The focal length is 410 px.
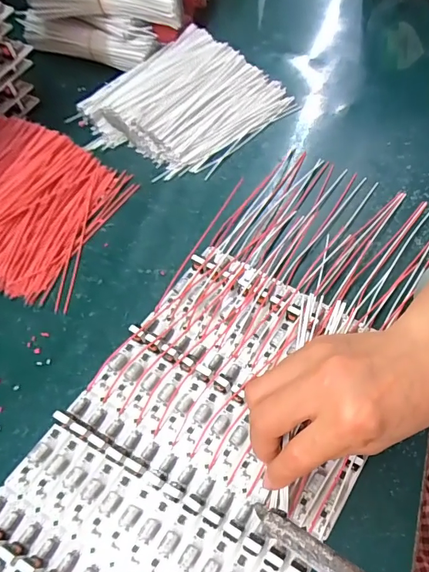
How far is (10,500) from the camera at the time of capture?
0.270 metres

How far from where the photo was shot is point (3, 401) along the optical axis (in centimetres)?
31.2

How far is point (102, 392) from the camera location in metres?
0.304

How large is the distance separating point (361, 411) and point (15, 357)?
26.1cm

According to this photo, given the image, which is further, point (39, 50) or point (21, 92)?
point (39, 50)

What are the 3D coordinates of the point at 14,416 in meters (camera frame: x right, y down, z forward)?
(-0.132, 0.095, 0.305)

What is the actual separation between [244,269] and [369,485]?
188mm

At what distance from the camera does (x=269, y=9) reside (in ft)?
1.843

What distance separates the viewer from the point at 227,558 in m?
0.228

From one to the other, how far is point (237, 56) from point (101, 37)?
0.143 metres

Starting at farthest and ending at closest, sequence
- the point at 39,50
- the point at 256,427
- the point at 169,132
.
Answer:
1. the point at 39,50
2. the point at 169,132
3. the point at 256,427

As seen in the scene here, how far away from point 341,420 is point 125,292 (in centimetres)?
22.2

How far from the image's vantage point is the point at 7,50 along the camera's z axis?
0.470 metres

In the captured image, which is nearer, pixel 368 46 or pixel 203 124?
pixel 203 124

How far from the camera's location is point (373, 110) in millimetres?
436

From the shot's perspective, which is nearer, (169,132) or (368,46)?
(169,132)

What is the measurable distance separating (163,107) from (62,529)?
0.374 meters

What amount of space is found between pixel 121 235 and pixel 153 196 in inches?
1.96

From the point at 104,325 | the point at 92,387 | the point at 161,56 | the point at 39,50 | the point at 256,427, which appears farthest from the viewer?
the point at 39,50

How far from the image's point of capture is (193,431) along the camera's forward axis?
276 millimetres

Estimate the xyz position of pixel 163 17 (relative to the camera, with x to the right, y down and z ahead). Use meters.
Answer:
(-0.041, -0.264, 0.481)

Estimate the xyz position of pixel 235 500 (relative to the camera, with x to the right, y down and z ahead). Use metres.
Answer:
(0.014, 0.139, 0.246)

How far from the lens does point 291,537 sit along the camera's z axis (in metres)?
0.190
